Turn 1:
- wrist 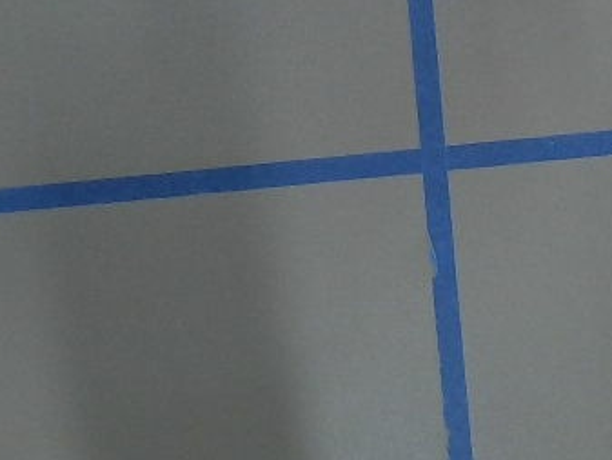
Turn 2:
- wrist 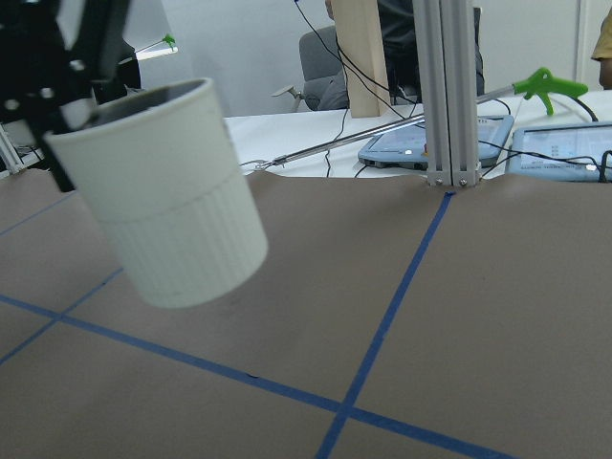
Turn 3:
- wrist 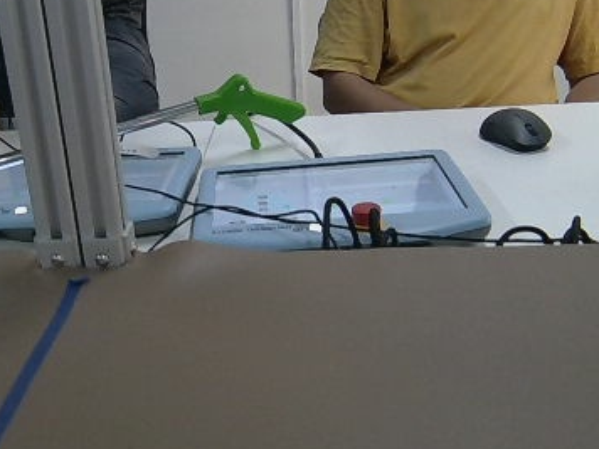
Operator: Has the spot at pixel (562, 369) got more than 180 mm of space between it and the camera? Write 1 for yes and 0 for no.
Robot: 1
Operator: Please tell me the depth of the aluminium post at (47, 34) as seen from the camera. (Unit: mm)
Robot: 481 mm
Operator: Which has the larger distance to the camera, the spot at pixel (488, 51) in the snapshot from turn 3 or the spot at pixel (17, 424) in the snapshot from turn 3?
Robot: the spot at pixel (488, 51) in the snapshot from turn 3
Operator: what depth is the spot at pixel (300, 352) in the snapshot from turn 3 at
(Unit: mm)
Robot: 453 mm
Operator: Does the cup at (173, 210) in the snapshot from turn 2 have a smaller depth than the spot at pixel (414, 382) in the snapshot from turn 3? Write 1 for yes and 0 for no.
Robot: 1
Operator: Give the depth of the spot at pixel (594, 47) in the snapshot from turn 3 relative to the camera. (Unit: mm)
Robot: 1544 mm
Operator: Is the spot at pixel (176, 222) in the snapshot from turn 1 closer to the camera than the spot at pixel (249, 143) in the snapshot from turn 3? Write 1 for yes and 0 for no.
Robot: 1
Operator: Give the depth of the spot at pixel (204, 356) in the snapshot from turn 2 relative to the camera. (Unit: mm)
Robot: 435 mm
